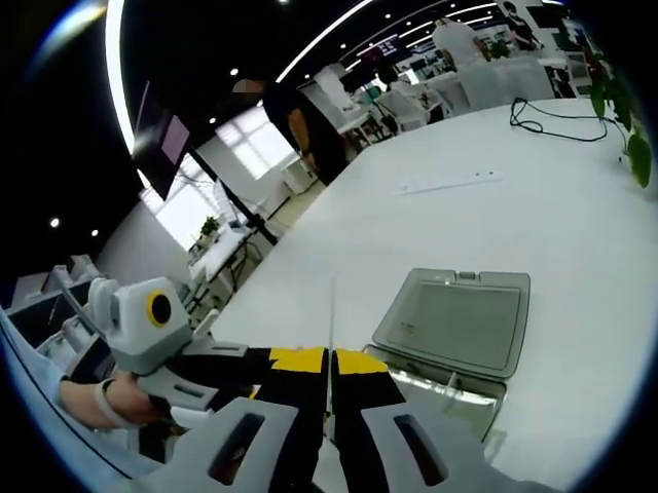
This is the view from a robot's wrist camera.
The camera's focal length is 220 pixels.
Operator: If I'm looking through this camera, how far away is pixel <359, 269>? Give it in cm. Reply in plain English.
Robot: Pixel <359, 269> lies at roughly 40.6 centimetres from the camera.
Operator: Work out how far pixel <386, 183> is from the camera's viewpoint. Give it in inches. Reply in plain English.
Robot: Pixel <386, 183> has a depth from the camera of 24.2 inches.
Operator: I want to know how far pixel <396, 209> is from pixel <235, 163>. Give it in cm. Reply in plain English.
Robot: distance from pixel <396, 209> to pixel <235, 163> is roughly 490.6 centimetres
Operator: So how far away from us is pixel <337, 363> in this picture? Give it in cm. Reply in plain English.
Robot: Along the camera's viewing axis, pixel <337, 363> is 9.4 centimetres out.
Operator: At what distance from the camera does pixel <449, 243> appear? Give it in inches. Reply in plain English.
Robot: Looking through the camera, pixel <449, 243> is about 12.0 inches away.
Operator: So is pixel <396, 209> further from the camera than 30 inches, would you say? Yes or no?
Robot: No
